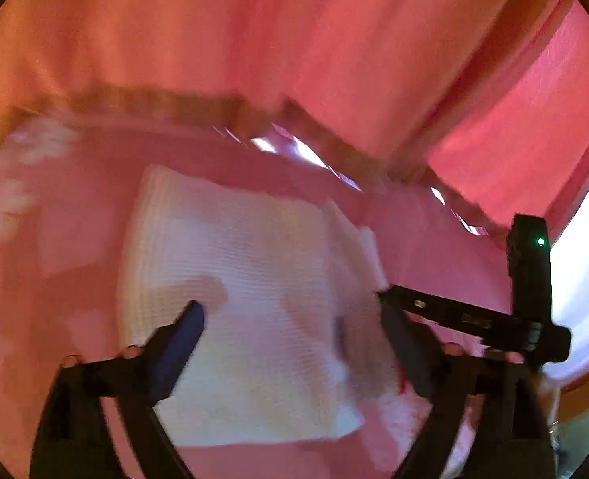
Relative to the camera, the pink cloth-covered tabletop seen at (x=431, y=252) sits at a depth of 440 millimetres.
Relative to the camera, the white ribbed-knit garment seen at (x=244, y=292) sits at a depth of 216 millimetres.
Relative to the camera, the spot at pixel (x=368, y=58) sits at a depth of 238 millimetres.
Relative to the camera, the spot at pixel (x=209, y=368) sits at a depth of 166 millimetres.
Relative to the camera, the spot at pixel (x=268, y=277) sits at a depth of 235 millimetres.
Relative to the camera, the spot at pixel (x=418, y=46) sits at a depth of 208 millimetres.
